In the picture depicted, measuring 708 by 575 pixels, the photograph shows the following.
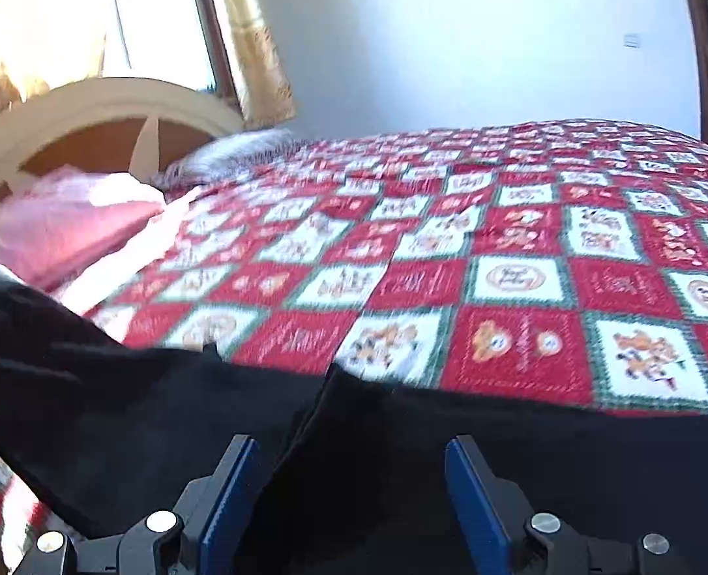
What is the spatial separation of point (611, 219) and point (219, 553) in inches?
19.76

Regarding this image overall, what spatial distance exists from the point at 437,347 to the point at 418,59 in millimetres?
2263

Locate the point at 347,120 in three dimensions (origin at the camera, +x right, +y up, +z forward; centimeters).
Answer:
(-3.6, 105.2, 236.4)

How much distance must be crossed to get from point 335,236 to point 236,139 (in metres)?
1.156

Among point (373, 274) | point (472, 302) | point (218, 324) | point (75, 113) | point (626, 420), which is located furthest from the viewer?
point (75, 113)

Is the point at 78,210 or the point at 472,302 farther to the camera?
the point at 78,210

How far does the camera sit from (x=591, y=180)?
0.533 metres

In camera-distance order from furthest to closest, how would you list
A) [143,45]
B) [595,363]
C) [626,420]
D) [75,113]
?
1. [143,45]
2. [75,113]
3. [595,363]
4. [626,420]

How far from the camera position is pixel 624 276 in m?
0.297

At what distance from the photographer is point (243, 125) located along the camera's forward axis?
1809 mm

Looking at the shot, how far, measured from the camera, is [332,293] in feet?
1.252

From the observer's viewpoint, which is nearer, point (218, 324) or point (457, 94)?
point (218, 324)

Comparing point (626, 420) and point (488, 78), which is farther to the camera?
point (488, 78)

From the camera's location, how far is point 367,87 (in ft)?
7.280

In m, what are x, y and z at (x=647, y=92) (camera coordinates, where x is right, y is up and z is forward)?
(1.630, 1.162, 1.608)

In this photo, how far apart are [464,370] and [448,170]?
0.580 metres

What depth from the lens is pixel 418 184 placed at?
0.674 meters

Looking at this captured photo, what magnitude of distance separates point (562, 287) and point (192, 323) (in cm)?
33.8

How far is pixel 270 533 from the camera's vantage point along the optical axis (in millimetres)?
150

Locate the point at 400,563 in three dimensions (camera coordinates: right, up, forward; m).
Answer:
(0.019, -0.109, 0.132)

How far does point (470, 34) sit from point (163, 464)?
2395 mm

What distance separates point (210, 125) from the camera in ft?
5.297

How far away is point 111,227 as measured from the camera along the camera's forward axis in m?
0.805
